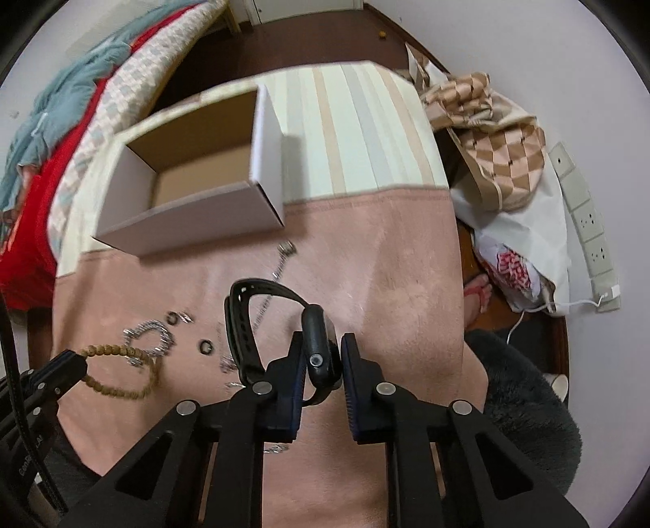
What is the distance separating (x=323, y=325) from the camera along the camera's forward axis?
10.3 cm

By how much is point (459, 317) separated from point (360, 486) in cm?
16.4

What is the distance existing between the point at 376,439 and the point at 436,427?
1.9 cm

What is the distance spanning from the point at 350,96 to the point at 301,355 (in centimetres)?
28.6

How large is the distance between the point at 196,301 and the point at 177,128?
0.597ft

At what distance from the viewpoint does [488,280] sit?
0.548m

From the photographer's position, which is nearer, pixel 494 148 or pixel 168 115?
pixel 168 115

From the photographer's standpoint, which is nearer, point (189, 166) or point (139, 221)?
point (139, 221)

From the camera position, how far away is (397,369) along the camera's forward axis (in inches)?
6.89

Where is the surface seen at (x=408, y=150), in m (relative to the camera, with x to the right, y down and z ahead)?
(0.084, -0.125, 0.216)

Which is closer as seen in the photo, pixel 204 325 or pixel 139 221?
pixel 139 221

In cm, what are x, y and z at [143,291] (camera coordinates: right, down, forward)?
(-18.9, 1.6, 21.5)

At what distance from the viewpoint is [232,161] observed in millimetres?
235

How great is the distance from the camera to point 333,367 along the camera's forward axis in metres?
0.098

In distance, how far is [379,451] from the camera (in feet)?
0.521

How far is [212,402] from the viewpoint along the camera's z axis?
18.2 cm

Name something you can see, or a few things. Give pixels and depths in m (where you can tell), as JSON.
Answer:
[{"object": "black smartwatch", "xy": [319, 345], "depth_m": 0.097}, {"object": "power strip", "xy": [585, 211]}]

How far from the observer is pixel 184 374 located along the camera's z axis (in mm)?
190
